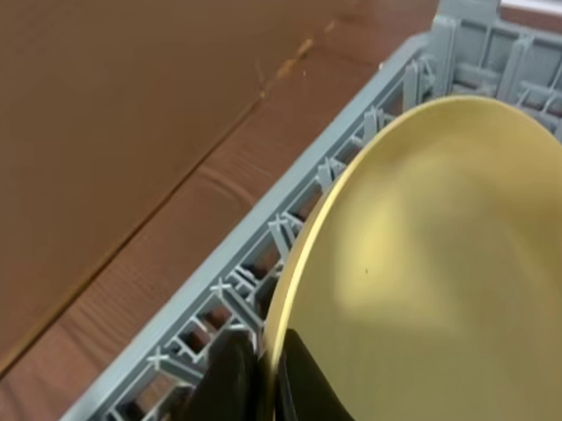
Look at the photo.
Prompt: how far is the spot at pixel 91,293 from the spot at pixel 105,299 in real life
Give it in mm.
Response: 18 millimetres

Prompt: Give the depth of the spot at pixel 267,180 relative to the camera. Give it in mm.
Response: 397 millimetres

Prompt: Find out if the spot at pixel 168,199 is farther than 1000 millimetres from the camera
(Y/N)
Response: N

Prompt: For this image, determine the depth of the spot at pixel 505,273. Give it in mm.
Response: 180 millimetres

